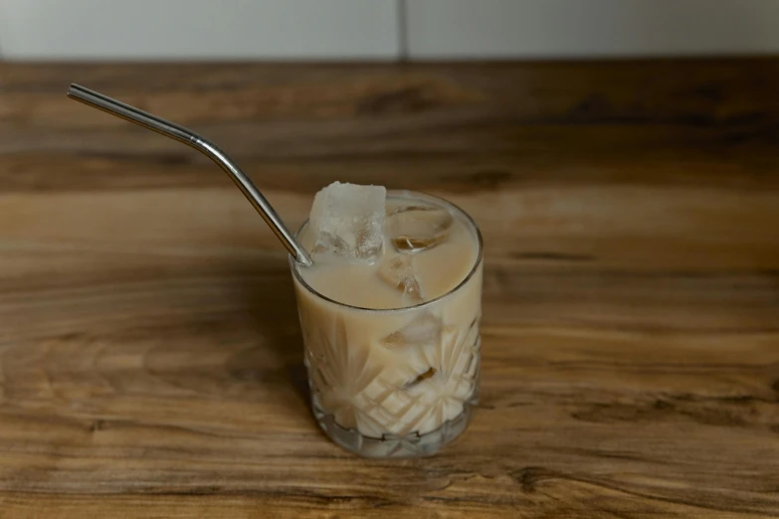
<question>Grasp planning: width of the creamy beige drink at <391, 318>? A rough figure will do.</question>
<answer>8 cm</answer>
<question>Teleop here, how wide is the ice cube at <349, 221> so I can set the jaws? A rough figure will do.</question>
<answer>Looks like 3 cm.</answer>
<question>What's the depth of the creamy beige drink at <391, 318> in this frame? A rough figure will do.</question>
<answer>54 cm or so.</answer>
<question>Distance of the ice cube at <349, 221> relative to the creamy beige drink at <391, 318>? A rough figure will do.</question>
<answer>Straight line: 5 cm.</answer>
